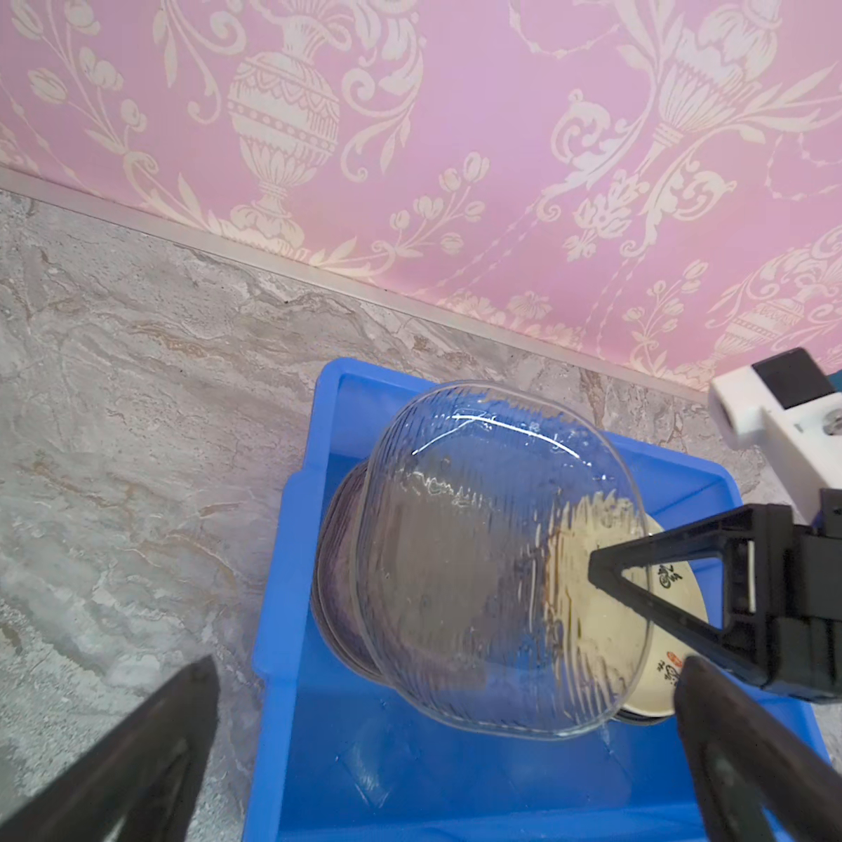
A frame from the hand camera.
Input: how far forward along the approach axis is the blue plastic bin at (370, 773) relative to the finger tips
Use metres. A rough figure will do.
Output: 0.10
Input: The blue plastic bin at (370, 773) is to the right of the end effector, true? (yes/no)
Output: No.
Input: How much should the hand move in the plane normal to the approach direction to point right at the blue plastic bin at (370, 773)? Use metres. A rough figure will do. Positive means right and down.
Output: [-0.04, 0.21]
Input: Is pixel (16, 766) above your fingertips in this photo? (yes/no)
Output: No.
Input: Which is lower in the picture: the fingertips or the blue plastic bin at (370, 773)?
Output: The blue plastic bin at (370, 773).
